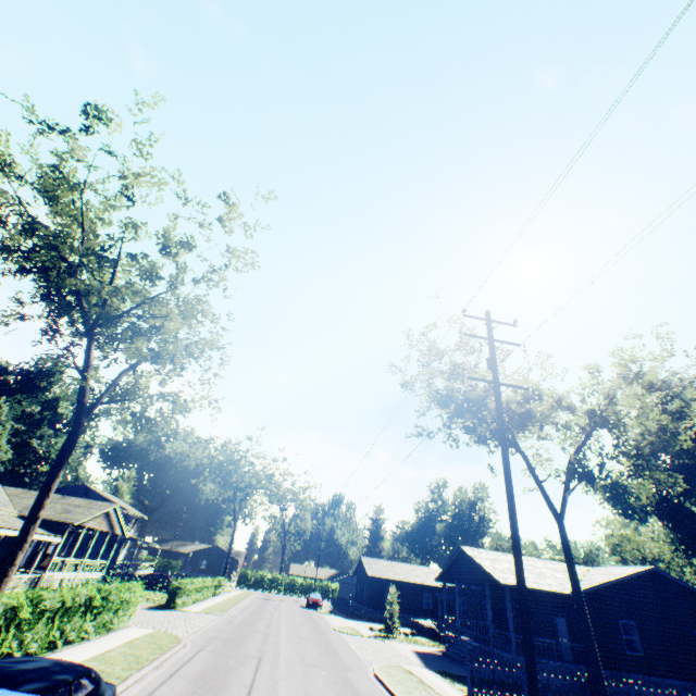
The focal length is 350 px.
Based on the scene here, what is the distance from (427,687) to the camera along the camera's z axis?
1459 centimetres

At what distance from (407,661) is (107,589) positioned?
53.8 feet

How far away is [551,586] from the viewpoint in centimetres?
2161

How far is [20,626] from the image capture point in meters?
10.3

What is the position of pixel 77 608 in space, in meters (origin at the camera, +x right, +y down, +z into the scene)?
(-10.07, 9.71, 12.97)

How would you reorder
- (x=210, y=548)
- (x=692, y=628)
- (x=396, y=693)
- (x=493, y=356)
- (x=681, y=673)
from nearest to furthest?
1. (x=493, y=356)
2. (x=396, y=693)
3. (x=681, y=673)
4. (x=692, y=628)
5. (x=210, y=548)

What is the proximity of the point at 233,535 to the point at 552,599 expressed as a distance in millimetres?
47884

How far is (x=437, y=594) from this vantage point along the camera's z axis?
1652 inches

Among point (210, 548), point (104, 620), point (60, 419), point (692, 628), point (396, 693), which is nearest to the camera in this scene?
point (396, 693)

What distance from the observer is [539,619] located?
81.2 feet

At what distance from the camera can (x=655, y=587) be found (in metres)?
22.5

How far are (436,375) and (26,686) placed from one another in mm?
21455

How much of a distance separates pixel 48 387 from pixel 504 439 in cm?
7393

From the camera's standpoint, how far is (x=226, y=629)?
21391 millimetres

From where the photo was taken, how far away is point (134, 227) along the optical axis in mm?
17406

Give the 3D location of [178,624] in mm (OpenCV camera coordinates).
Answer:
(-9787, 16018, 20141)

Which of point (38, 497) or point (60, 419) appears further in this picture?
point (60, 419)

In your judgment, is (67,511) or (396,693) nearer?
(396,693)

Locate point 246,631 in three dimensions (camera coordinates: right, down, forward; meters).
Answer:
(-6.35, 17.68, 21.72)

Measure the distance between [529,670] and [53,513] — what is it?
1397 inches

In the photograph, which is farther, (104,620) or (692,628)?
(692,628)

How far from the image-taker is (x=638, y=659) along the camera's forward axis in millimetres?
20297

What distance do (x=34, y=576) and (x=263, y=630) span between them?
17641mm
